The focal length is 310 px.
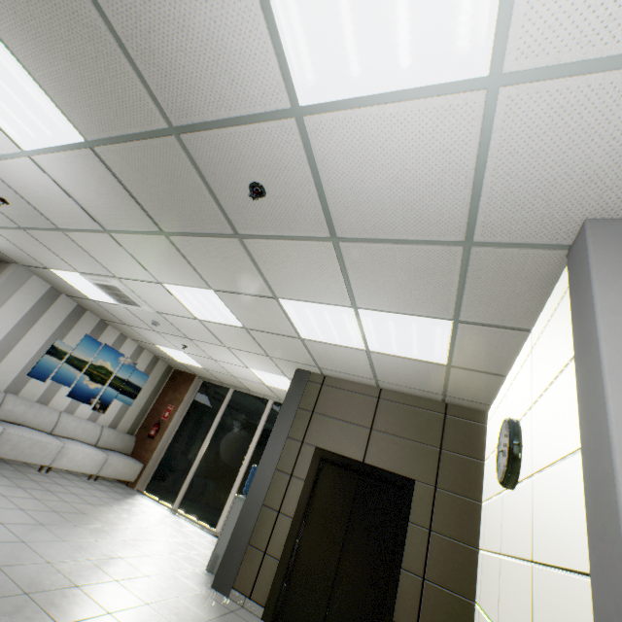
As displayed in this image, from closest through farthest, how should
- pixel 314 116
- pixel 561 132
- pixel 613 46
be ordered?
pixel 613 46 → pixel 561 132 → pixel 314 116

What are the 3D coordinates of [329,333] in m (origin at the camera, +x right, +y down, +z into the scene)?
(0.25, 0.30, 4.10)

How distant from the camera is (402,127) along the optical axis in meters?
1.69

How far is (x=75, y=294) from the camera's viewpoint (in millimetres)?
6746

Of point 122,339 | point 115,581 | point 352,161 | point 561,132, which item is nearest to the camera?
point 561,132

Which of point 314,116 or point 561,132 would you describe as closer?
point 561,132

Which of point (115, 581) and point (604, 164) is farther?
point (115, 581)

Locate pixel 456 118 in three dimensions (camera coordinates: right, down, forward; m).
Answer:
(0.73, -0.97, 1.57)

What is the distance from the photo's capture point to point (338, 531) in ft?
14.1

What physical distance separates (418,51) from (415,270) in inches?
58.6

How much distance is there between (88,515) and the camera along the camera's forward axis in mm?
5020

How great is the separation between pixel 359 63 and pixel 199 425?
9.33 metres

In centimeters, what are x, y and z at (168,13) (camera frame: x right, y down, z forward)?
(-74, -154, 161)

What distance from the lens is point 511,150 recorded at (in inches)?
63.0

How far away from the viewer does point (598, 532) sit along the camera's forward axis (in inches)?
46.5

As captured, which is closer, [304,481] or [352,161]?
[352,161]

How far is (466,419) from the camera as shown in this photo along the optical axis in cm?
453

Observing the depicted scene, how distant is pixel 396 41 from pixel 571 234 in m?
1.48

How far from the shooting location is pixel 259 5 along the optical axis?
1455 mm

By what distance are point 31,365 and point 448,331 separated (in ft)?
26.9

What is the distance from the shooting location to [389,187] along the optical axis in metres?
2.01

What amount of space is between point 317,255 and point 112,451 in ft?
27.6

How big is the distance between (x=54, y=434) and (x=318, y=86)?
8792mm
